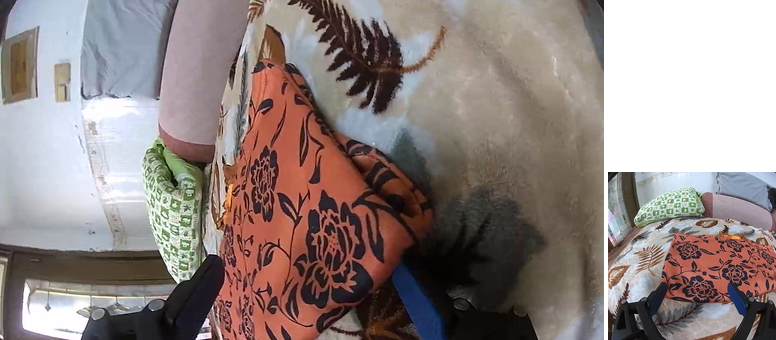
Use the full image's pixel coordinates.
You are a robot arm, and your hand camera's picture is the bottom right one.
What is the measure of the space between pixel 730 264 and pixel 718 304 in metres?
0.117

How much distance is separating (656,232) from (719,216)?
483 millimetres

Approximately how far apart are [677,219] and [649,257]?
1.106 ft

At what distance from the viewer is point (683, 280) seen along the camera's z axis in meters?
0.182

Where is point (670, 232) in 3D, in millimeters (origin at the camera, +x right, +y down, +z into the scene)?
(-116, -124, 392)

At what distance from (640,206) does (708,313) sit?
1.297m

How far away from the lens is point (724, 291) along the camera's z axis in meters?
0.158

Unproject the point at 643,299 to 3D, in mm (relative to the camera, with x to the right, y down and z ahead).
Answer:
(-56, 47, 66)

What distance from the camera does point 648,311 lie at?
5.2cm

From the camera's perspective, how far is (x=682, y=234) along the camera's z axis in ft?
1.007

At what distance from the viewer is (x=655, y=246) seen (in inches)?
12.41

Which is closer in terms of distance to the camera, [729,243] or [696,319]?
[696,319]

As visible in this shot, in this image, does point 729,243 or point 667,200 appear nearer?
point 729,243

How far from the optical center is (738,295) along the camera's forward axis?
71 millimetres

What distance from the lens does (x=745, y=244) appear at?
0.280 metres

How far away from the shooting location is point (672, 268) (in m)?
0.197

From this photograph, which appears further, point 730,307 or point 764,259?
point 764,259
